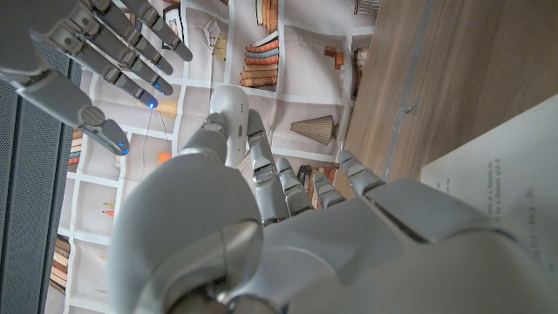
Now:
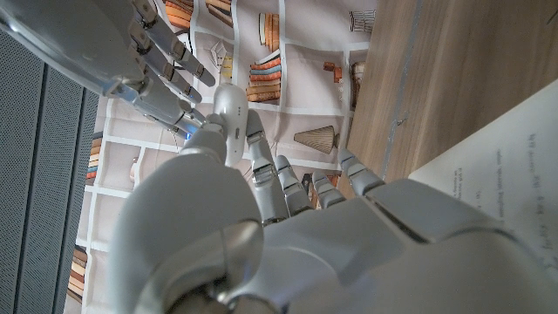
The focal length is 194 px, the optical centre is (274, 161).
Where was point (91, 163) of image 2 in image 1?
[73, 148]
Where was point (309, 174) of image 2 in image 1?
[306, 167]
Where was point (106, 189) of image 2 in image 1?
[90, 177]
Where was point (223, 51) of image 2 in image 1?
[217, 31]
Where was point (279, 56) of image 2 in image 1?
[277, 38]
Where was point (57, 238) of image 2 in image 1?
[43, 229]
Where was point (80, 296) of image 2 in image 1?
[63, 287]
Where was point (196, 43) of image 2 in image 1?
[187, 20]
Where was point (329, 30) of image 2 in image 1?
[331, 11]
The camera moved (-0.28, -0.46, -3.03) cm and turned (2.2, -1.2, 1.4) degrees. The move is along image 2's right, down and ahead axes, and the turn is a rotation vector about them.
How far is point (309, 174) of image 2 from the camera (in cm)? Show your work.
Same point in image 1: (306, 167)
Lens distortion: small
Without the rotation = (306, 167) rotated by (-2.2, 1.2, -1.4) degrees = (310, 174)
Disparity in x = 310 - 309 = 1 px, too small to triangulate
Depth by eye: about 58.4 cm
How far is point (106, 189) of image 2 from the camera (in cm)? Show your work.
Same point in image 1: (90, 177)
Lens distortion: small
Without the rotation = (90, 177) rotated by (-2.2, 1.2, -1.4) degrees = (97, 189)
Disparity in x = 97 - 106 = -9 px, too small to triangulate
Depth by eye: about 66.9 cm
